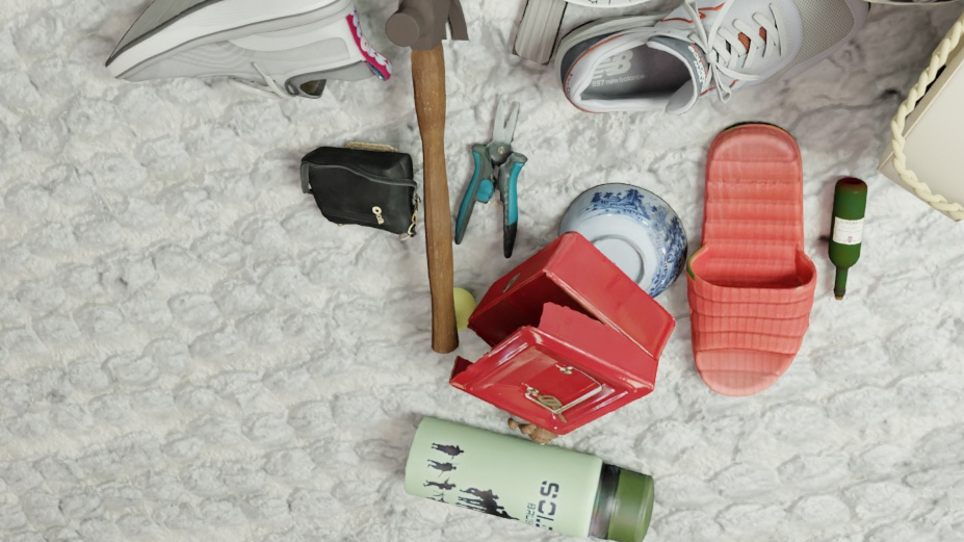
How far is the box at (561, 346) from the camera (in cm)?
80.3
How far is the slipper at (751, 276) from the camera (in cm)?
78.3
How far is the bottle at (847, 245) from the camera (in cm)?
77.0
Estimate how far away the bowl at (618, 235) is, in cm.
81.1
